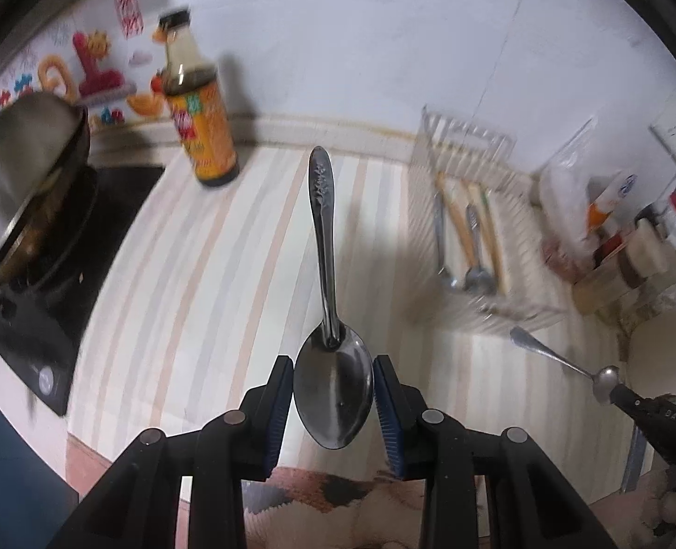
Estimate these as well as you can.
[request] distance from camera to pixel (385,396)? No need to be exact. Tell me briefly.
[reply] Estimated at 91 millimetres.
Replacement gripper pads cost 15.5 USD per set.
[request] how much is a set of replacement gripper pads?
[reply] 15.5 USD per set
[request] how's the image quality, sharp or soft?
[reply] It's a bit soft and grainy, with fairly dim indoor light.
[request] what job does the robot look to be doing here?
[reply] It seems to be handling spoons on a kitchen counter, likely sorting them into a rack.
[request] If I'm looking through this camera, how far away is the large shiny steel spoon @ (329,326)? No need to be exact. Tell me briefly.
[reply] I'd say 120 millimetres.
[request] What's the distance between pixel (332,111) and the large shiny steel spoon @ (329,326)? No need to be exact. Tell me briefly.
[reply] Somewhere around 341 millimetres.
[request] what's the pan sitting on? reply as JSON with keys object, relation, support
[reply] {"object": "pan", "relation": "on", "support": "black stove"}
